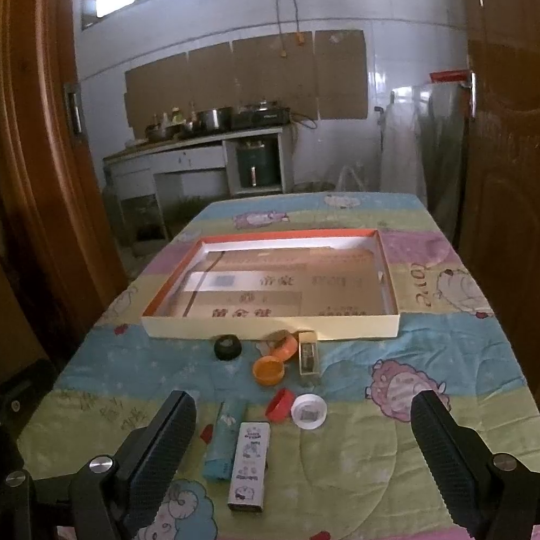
Judging by the image, how wide do you think the white cap near (307, 409) is, in centimeters?
3.0 cm
